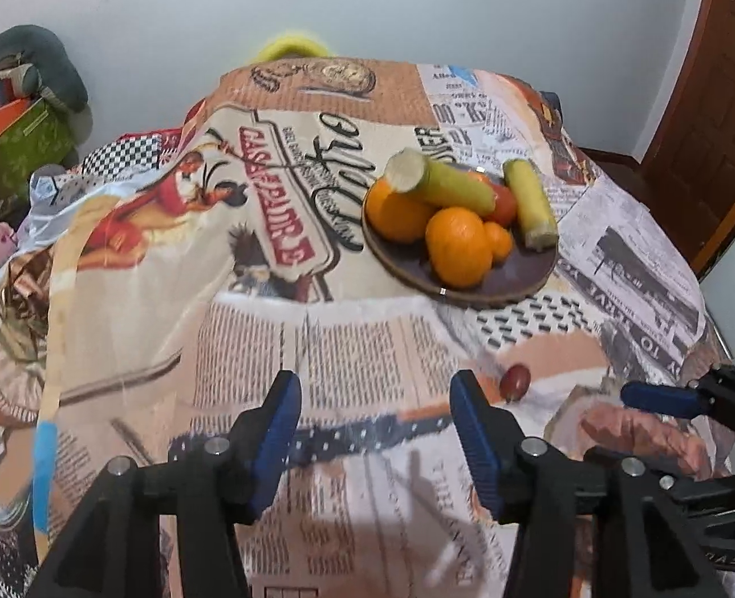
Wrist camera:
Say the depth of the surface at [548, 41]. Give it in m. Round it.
approximately 1.09 meters
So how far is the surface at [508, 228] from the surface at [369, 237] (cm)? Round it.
approximately 15 centimeters
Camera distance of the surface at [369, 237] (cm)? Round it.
approximately 30 centimeters
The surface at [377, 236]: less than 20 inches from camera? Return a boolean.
true
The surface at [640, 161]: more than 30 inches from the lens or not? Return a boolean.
true
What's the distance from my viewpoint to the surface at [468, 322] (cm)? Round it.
approximately 27 centimeters
